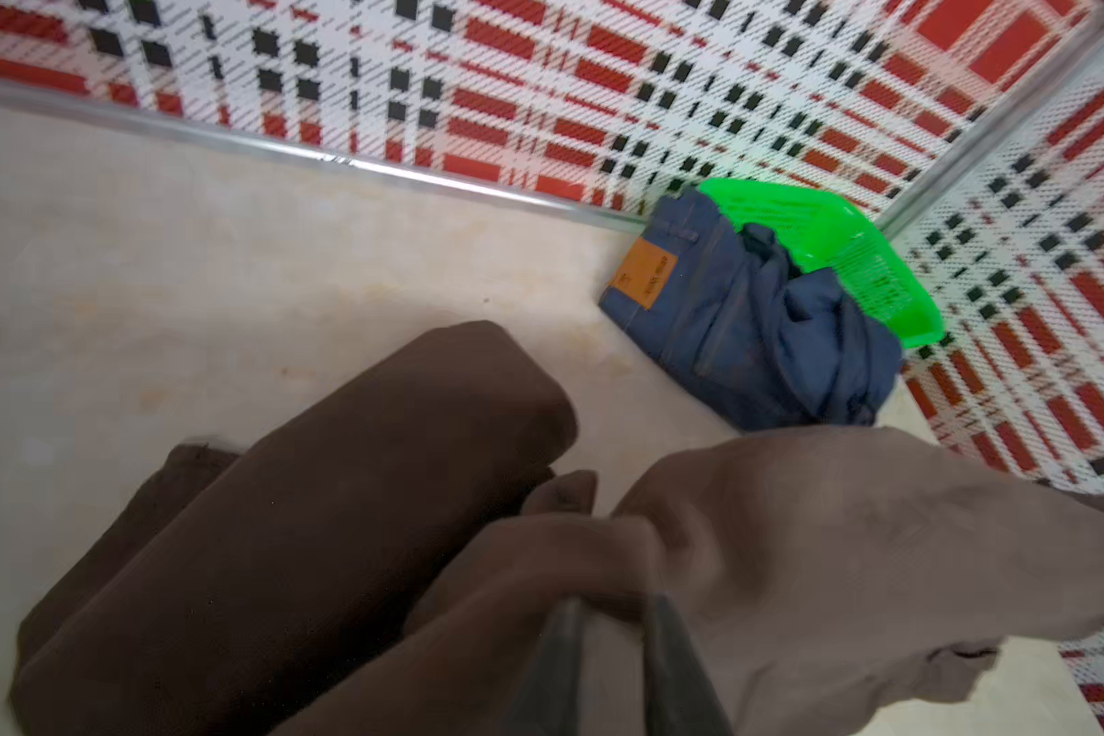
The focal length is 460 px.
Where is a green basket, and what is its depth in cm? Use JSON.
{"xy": [828, 233], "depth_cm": 77.0}
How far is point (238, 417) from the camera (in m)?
0.31
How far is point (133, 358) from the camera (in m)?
0.30
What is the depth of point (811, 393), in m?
0.46
